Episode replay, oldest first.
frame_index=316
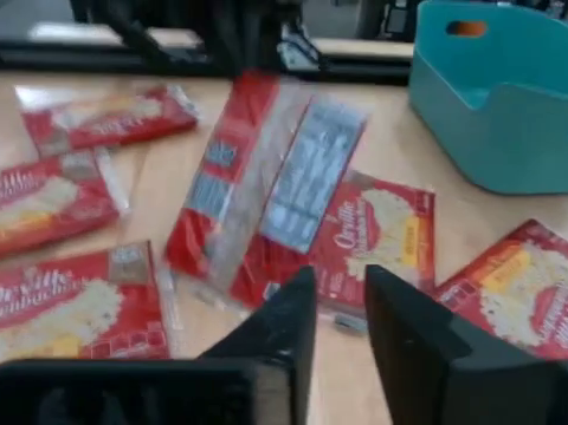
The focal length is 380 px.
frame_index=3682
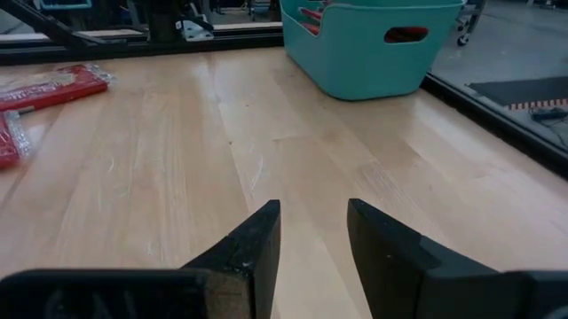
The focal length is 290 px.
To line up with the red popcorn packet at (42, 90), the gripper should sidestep left.
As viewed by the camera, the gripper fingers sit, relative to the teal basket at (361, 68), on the left.
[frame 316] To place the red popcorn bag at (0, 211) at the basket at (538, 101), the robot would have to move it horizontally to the right in the image.
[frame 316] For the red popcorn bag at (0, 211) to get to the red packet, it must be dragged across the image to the right.
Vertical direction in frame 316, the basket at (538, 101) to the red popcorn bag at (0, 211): down.
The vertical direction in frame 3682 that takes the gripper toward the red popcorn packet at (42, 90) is up.
